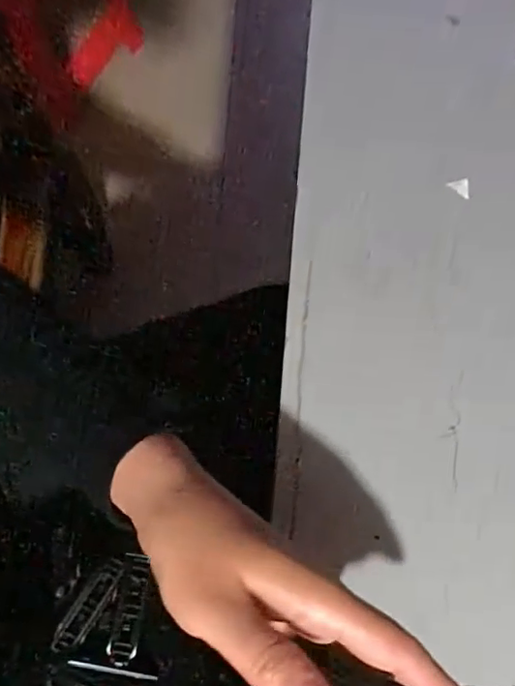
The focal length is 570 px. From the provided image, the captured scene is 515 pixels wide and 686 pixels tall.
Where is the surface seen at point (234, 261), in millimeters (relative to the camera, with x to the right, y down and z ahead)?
(-17, -46, 451)

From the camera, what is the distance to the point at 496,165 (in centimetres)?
47.3

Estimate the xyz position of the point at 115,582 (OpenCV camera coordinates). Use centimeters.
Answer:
(-10.3, 17.9, 38.3)

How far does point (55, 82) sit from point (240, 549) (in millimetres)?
304

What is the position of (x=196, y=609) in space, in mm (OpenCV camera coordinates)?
(-21, 95, 180)

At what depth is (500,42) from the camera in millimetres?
422

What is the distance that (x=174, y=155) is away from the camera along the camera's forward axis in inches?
15.82

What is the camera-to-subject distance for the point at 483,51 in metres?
0.43

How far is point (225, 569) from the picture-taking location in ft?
0.61

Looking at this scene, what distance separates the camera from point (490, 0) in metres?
0.41

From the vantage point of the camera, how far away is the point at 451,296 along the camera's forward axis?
21.33 inches

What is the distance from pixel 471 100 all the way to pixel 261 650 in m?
0.40

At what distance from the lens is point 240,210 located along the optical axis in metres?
0.42

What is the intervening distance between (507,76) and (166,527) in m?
0.39

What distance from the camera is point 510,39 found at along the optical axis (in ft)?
1.38
